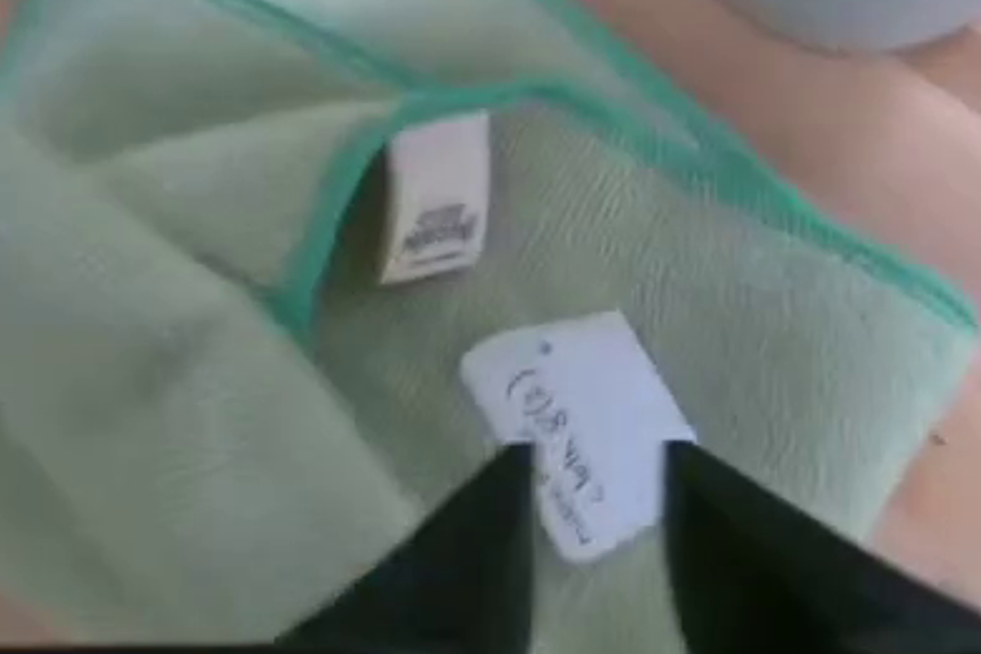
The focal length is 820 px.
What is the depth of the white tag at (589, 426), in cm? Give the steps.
Real size ≈ 5.1 cm
Edge pixels: (533, 324), (645, 527)
Size in pixels = √((645 - 533)² + (527 - 324)²) = 232 px
Depth = focal length · real size / size in pixels = 820 · 5.1 / 232 = 18.0 cm
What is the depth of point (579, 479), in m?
0.18
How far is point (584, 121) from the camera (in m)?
0.19
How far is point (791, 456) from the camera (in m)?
0.19
